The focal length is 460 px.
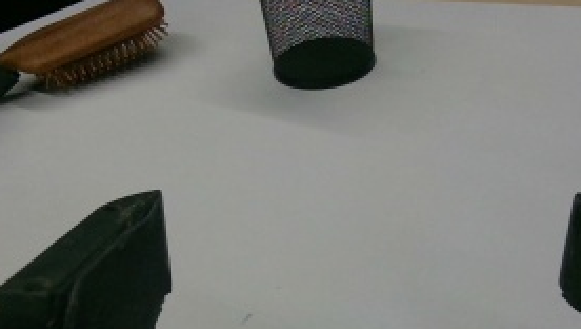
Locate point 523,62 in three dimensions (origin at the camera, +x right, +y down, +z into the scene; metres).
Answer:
(0.171, -0.075, 0.326)

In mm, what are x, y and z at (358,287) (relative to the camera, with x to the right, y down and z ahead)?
(30, 53, 194)

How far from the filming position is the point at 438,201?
0.227 metres

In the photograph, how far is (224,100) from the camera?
0.352 metres

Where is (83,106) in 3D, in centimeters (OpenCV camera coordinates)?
(-16.5, -4.6, 38.0)

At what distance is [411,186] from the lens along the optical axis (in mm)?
240

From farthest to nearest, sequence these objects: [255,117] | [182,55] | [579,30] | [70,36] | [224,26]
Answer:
[224,26], [182,55], [70,36], [579,30], [255,117]

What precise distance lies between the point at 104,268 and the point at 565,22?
0.416m

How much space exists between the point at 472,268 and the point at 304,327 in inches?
3.01

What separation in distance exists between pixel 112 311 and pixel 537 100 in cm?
29.1

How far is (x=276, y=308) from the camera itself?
0.193 m

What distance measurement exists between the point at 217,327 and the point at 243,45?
11.86 inches

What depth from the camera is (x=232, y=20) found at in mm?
494

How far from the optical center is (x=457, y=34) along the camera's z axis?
1.248 ft

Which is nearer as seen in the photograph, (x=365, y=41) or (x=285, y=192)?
(x=285, y=192)

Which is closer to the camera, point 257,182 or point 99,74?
point 257,182

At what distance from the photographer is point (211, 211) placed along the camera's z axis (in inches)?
9.85

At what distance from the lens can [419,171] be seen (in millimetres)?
248

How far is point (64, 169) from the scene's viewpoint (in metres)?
0.309

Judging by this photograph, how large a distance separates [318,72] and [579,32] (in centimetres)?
21.3

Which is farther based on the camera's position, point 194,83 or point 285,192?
point 194,83

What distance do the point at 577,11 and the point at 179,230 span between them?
374mm

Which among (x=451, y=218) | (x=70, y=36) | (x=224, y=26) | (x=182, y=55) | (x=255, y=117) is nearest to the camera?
(x=451, y=218)
